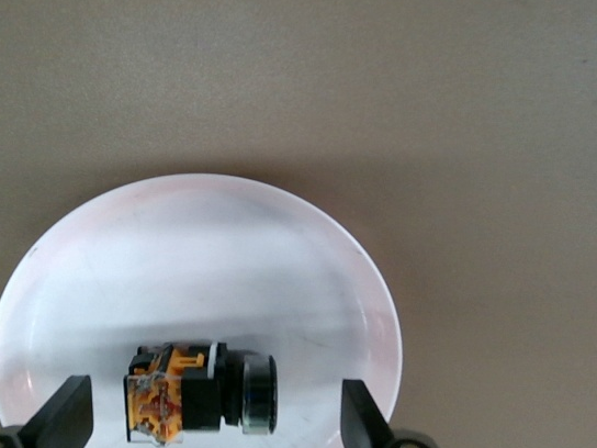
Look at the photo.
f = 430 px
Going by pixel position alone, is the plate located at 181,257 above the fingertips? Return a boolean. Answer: True.
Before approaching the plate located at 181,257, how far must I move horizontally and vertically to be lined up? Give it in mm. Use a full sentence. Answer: You point straight at the plate located at 181,257 after moving 19 millimeters to the left and 46 millimeters up.
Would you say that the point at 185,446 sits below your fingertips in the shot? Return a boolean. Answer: True.
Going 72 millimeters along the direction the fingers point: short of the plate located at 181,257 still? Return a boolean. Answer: false
